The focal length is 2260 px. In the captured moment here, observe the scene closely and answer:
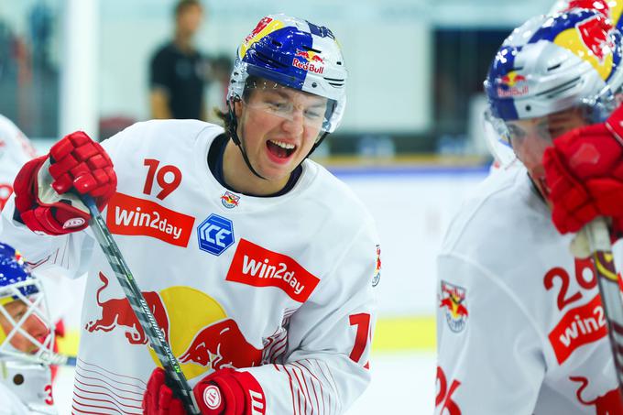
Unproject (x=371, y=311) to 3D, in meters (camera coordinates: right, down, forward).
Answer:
(0.12, 0.20, 4.35)

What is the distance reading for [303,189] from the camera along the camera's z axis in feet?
14.2

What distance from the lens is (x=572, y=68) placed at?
3.39 metres

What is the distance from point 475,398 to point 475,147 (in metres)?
12.4

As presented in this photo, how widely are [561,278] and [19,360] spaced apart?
166cm

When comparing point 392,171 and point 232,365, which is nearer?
point 232,365

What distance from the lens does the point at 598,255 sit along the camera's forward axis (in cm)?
314

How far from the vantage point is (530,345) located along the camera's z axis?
11.3ft

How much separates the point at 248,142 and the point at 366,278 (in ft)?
1.13

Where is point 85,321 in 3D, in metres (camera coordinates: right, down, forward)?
(-0.45, 0.22, 4.46)

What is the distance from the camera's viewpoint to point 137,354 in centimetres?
437

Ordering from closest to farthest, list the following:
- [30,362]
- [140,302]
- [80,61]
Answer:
[140,302], [30,362], [80,61]

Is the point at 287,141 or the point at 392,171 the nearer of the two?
the point at 287,141

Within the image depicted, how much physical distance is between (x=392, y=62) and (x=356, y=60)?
33 centimetres

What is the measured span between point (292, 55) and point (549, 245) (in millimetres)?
802

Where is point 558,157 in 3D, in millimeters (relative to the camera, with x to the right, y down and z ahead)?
(342, -70, 3125)

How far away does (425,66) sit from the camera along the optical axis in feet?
58.0

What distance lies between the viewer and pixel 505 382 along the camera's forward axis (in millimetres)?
3459

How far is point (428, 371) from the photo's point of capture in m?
9.09

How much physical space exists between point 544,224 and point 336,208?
835 mm

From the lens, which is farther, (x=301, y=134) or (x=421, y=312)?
(x=421, y=312)

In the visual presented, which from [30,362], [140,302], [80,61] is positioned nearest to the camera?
[140,302]

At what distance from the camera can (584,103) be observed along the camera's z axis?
340 centimetres
